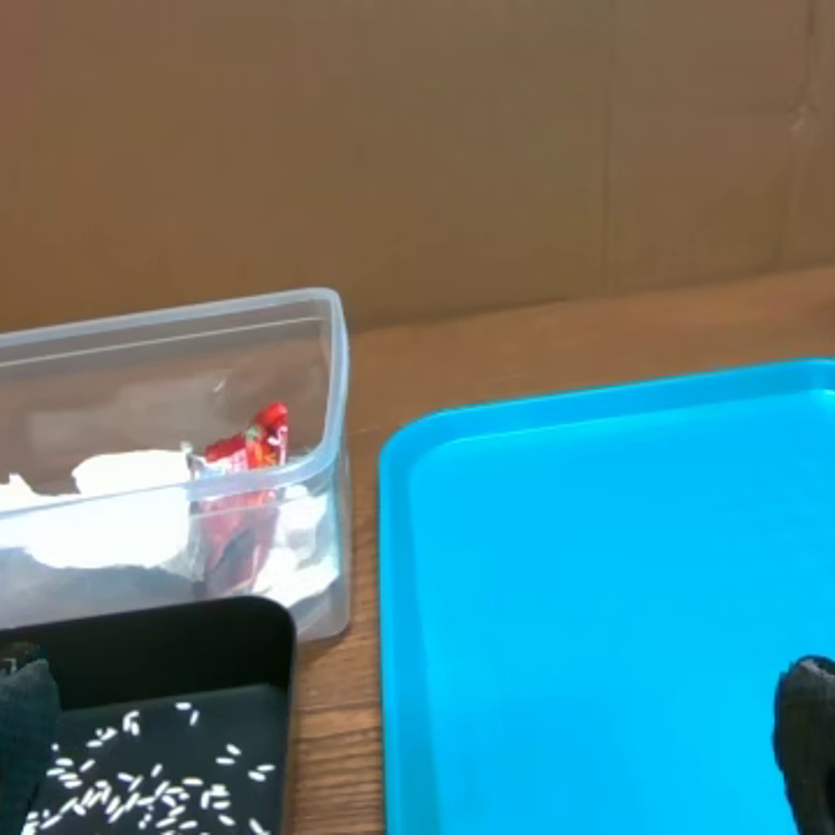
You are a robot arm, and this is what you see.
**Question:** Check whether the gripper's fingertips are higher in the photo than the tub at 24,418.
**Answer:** No.

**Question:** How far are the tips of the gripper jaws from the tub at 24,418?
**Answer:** About 0.417m.

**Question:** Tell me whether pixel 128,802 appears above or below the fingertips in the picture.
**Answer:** Below.

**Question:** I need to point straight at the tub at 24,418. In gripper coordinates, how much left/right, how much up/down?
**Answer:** Left 0.232m / down 0.121m.

